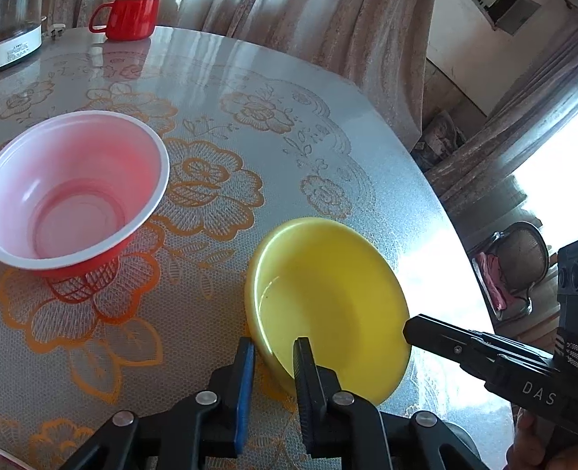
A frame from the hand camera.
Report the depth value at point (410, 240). 30.1 centimeters.
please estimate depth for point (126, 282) 13.8 centimeters.
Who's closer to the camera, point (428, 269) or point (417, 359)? Point (417, 359).
